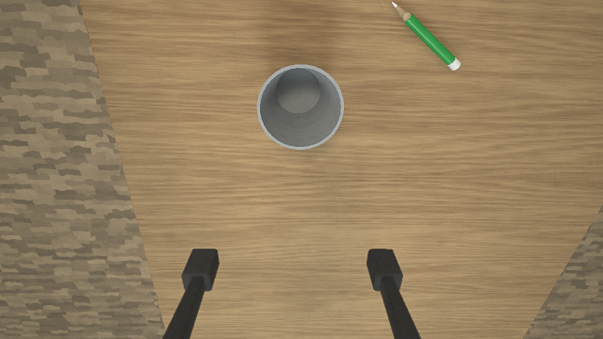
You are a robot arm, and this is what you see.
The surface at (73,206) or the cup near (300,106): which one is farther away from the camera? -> surface at (73,206)
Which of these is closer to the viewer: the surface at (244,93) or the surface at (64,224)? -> surface at (244,93)
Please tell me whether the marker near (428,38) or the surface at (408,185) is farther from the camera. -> surface at (408,185)
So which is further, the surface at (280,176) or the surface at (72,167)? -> surface at (72,167)
